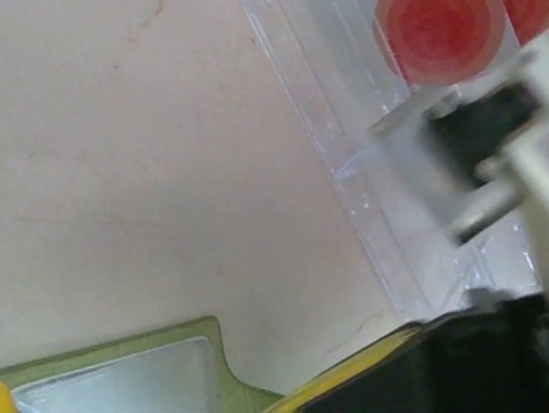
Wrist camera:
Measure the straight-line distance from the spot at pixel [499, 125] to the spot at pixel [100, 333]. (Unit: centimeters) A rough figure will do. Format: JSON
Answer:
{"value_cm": 13}
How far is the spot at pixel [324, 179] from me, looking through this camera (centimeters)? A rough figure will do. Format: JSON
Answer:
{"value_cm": 26}
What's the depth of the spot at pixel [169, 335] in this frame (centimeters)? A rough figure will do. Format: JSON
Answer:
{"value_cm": 19}
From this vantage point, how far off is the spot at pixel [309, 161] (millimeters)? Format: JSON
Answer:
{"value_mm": 251}
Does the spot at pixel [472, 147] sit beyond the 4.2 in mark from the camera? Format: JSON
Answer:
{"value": true}
